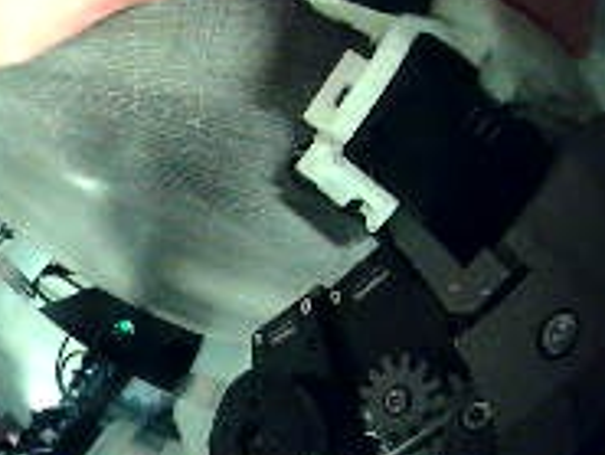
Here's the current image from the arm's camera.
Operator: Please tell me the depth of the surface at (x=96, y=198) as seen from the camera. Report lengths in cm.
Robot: Relative to the camera, the surface at (x=96, y=198) sits at a depth of 10.9 centimeters.
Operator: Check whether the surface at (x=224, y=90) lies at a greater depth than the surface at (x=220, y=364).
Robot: nope
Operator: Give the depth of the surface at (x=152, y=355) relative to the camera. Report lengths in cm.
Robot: The surface at (x=152, y=355) lies at roughly 42.9 centimeters from the camera.
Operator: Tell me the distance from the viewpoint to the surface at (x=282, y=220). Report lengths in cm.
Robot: In camera coordinates, the surface at (x=282, y=220) has a depth of 10.1 centimeters.
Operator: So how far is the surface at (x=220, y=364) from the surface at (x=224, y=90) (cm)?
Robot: Between the surface at (x=220, y=364) and the surface at (x=224, y=90), the distance is 37.0 centimeters.
